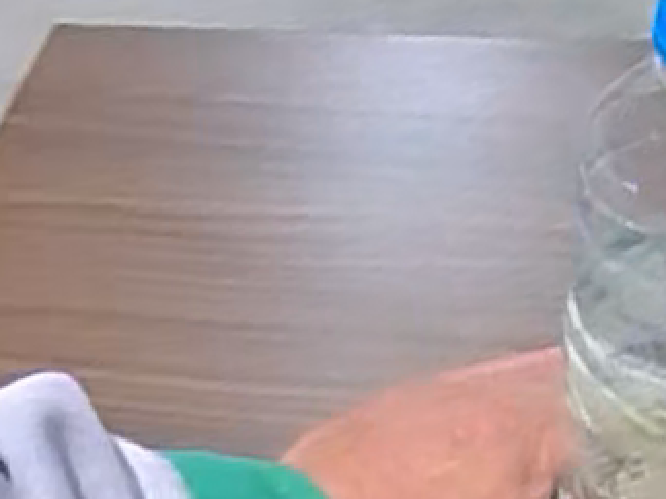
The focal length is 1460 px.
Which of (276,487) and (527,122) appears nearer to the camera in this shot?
(276,487)

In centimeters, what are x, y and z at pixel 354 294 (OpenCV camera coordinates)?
(0.8, 1.8, 57.7)

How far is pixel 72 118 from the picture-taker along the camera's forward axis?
0.663m

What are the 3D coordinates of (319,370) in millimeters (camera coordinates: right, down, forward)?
(-5, 45, 545)

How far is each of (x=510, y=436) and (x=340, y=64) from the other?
28.8cm

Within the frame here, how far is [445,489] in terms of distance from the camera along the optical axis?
0.437 m

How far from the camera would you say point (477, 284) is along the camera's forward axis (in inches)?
22.80

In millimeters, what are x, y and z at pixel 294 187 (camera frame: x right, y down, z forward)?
(-16, -26, 613)

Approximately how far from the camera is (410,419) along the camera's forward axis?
1.549 ft

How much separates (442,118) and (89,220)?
167 millimetres

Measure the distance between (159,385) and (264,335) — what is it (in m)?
0.044

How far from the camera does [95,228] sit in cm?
60.6

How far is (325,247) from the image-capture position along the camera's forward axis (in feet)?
1.937

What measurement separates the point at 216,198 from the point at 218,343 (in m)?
0.082

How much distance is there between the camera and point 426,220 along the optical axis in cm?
60.3

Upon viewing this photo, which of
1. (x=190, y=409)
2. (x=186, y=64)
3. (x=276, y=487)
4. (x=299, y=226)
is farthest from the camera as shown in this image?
(x=186, y=64)

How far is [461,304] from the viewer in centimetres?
57.3

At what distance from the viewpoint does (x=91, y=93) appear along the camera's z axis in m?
0.671

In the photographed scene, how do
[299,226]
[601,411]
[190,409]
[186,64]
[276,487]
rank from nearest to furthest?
1. [601,411]
2. [276,487]
3. [190,409]
4. [299,226]
5. [186,64]

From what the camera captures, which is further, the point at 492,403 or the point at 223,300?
the point at 223,300

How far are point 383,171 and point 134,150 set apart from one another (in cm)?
11.1

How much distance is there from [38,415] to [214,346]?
0.198 meters

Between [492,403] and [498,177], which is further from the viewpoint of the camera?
[498,177]
